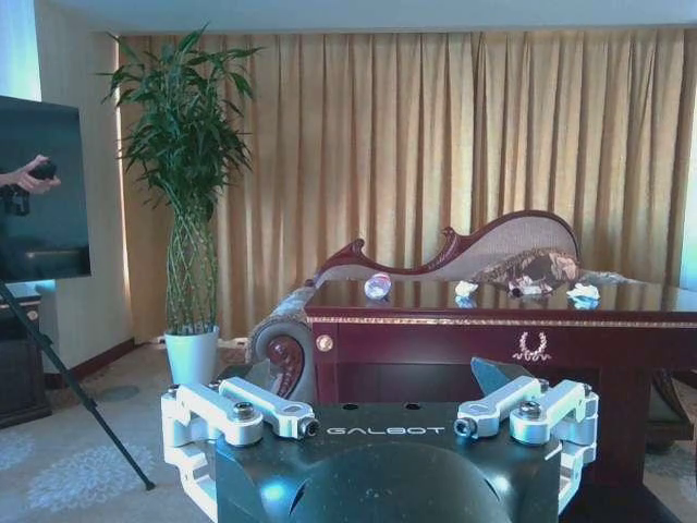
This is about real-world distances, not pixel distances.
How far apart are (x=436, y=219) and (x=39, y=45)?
2.70m

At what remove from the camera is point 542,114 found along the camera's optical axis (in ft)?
10.30

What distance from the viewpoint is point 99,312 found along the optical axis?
2.98 m

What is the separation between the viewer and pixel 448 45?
10.113ft

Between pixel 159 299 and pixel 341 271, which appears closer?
pixel 341 271

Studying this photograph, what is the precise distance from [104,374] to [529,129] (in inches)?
135.98

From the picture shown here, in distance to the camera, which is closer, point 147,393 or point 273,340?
point 273,340

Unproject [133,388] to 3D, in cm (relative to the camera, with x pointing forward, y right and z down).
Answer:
(262.4, -133.5, 74.6)

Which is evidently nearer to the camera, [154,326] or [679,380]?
[679,380]

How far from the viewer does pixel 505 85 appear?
3129 mm

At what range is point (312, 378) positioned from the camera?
188.7 centimetres

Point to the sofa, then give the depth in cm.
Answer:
[479,256], 264.6 cm

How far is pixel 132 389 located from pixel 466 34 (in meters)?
3.28

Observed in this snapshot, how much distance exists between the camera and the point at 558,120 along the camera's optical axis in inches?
123.61

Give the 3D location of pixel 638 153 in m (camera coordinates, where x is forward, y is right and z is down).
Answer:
(3.147, 2.127, -0.842)

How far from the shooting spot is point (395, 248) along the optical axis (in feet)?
10.71

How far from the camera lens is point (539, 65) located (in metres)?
3.10

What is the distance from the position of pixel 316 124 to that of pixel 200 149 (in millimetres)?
1000
